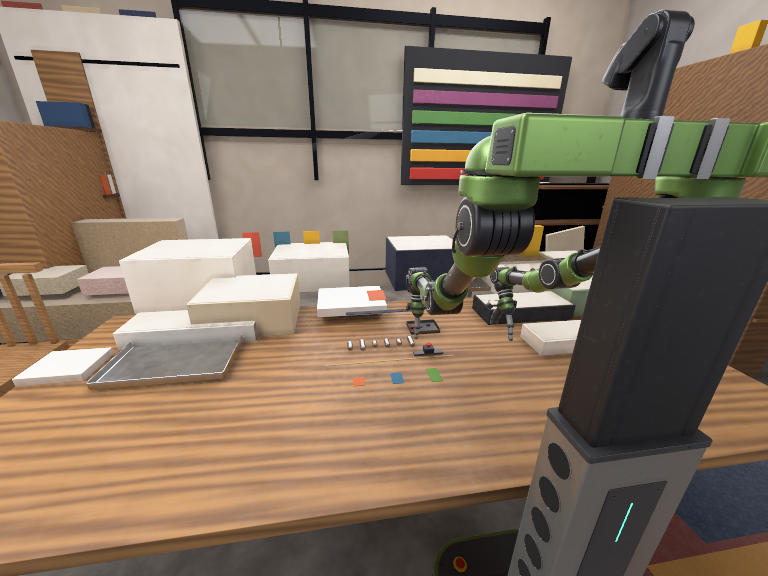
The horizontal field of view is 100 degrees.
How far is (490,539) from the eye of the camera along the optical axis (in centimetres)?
125.1

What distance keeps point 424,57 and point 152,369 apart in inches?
148.18

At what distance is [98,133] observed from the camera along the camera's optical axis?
312.2cm

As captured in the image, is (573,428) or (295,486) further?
(295,486)

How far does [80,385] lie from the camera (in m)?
1.275

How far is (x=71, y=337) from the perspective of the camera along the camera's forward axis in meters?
2.409

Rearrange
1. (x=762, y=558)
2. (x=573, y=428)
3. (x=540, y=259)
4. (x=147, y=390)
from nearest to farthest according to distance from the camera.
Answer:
1. (x=573, y=428)
2. (x=147, y=390)
3. (x=762, y=558)
4. (x=540, y=259)

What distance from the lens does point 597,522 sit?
0.613 metres

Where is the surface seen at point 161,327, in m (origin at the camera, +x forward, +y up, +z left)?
(1.529, -0.188, 1.059)

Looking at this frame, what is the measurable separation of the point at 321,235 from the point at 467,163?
11.918ft

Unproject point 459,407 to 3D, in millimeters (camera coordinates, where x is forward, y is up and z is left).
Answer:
(1184, -441, -278)

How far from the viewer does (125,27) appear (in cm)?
288.5

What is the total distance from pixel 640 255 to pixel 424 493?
78.1cm

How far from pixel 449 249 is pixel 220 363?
1.519m

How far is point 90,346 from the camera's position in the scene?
1538mm

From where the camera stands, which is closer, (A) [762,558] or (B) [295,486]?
(B) [295,486]

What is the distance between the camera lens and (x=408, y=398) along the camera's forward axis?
4.021ft

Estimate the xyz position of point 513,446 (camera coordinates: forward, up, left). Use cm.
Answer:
(102.4, -50.5, -41.3)

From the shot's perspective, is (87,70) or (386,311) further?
(87,70)

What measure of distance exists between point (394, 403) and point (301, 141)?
3.378 metres

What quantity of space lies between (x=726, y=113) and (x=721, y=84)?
0.777 feet

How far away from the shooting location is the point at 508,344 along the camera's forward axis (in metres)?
1.597

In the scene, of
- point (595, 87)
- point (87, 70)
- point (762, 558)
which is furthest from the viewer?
point (595, 87)
